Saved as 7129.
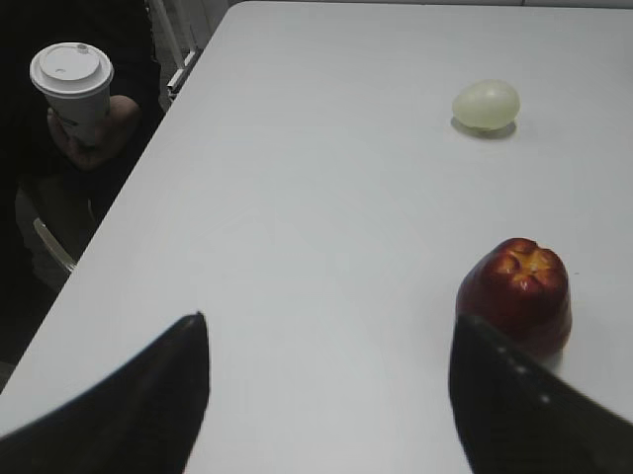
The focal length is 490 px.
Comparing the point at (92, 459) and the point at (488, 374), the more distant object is the point at (488, 374).
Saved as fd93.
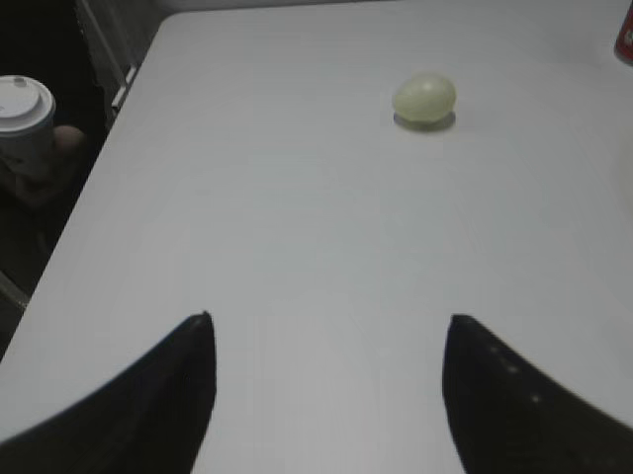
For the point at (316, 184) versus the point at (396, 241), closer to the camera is the point at (396, 241).
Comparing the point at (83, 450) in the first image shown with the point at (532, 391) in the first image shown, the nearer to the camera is the point at (83, 450) in the first image shown.
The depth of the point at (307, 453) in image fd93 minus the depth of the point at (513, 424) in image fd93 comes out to 207 mm.
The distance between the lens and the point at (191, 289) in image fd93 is 377 mm.
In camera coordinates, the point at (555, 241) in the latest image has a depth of 364 mm.
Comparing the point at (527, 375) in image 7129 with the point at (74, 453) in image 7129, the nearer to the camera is the point at (74, 453) in image 7129.
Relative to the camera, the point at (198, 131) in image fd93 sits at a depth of 511 mm.
